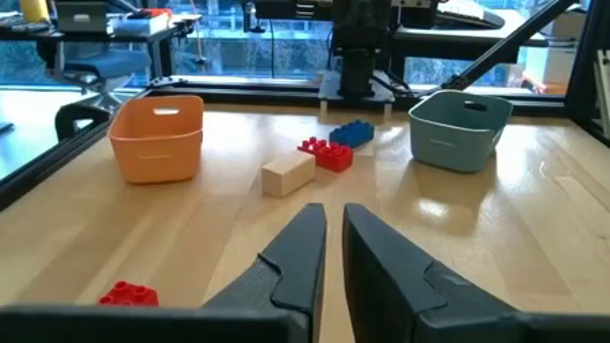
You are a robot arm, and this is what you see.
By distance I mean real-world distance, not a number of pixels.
**Question:** Judging from the image, how far is pixel (260, 199) from pixel (207, 142)?
**Answer:** Approx. 182 mm.

**Question:** Tell me: pixel (425, 301) or pixel (260, 199), which is nearer the camera?
**Answer:** Pixel (425, 301).

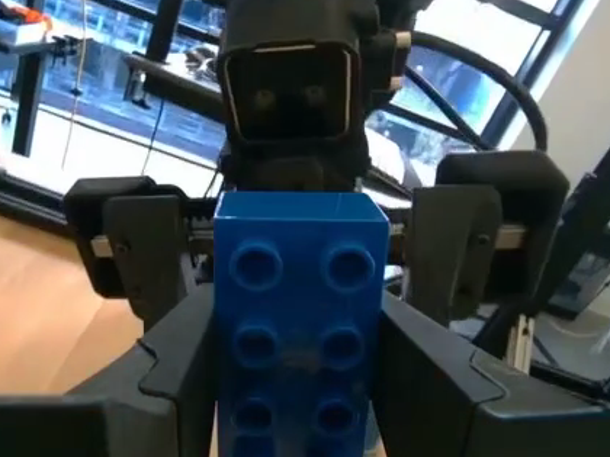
**Question:** Judging from the image, how far is pixel (315, 60) from pixel (304, 303)?
**Answer:** Approx. 104 mm.

**Question:** Tell me: pixel (314, 370) or pixel (89, 256), which is nearer the camera?
**Answer:** Pixel (314, 370).

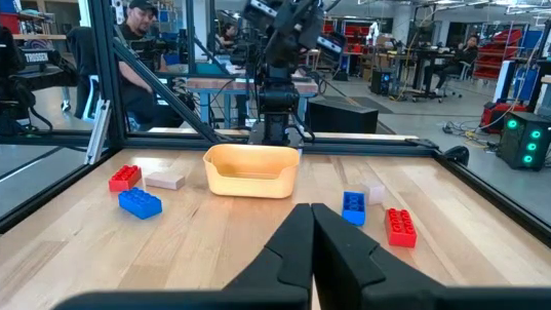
**Question:** Judging from the image, how far is pixel (30, 249) from pixel (340, 147)?
**Answer:** Approx. 589 mm.

**Question:** Tell me: pixel (407, 177) or pixel (46, 263), which is nearer the camera?
**Answer:** Pixel (46, 263).

